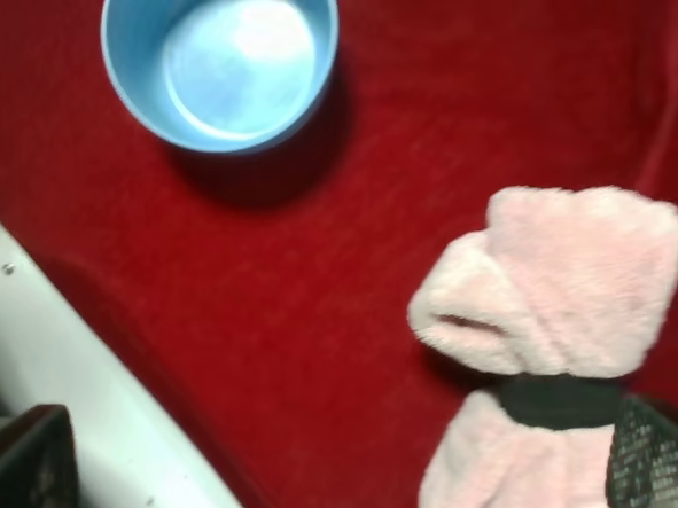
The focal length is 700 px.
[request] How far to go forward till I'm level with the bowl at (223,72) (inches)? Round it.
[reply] 12 in
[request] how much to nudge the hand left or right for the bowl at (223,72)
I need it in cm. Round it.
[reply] Left: 5 cm
